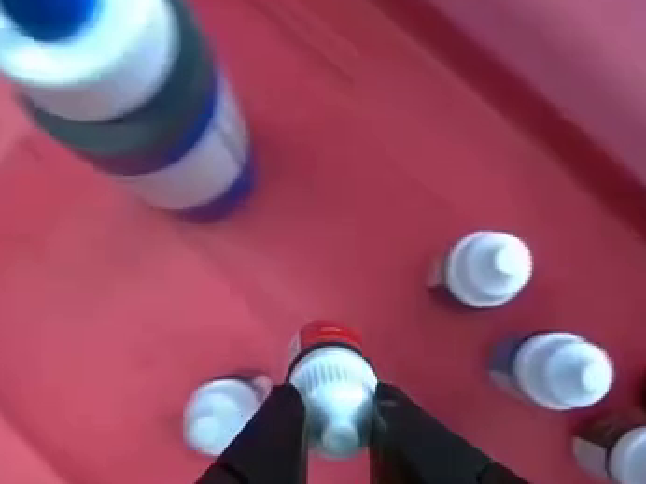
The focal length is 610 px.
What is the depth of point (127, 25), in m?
0.084
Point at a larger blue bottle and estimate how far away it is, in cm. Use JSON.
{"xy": [126, 99], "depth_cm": 9.3}
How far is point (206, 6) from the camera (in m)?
0.181
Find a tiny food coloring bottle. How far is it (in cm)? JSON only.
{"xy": [329, 397], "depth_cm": 10.2}
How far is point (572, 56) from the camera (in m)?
0.143
